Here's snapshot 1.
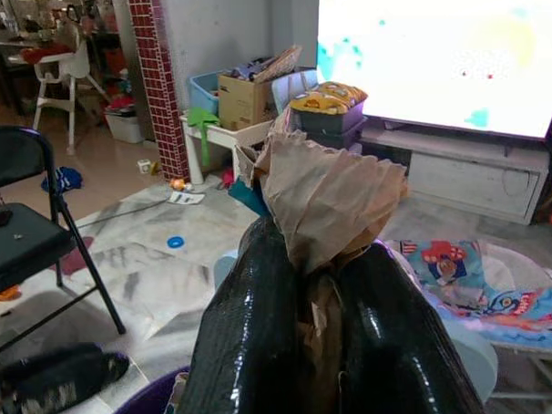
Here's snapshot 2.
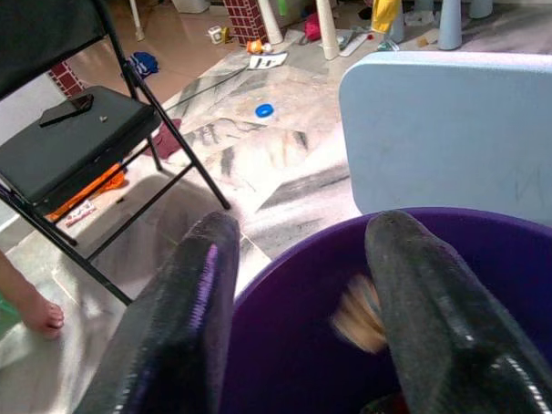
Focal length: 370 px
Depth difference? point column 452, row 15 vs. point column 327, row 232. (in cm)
104.3 cm
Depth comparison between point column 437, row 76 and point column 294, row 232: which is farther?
point column 294, row 232
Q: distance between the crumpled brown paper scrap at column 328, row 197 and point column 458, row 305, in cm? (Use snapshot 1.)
113.6 cm
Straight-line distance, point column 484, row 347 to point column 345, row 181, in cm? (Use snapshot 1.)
41.1 cm
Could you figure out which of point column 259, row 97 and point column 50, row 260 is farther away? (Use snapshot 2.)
point column 259, row 97
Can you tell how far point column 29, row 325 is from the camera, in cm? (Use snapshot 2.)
105.7 cm
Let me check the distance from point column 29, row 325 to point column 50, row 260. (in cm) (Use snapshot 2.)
27.6 cm
